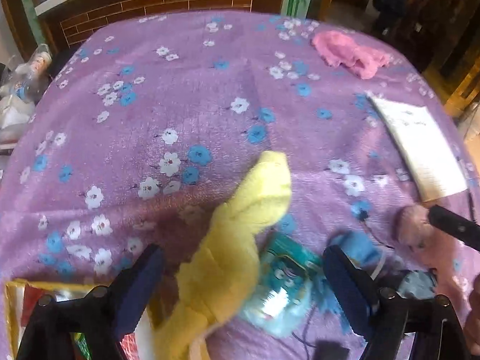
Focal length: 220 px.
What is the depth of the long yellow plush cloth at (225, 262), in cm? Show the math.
Actual size ≈ 4.5 cm
Opposite edges: (197, 248), (258, 279)
Size in pixels = √((258 − 197)² + (279 − 248)²) = 68 px
Distance = focal length × actual size / size in pixels = 220 × 4.5 / 68 = 14.6 cm
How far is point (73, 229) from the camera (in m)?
0.142
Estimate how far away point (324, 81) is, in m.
0.304
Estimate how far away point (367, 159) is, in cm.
23.7
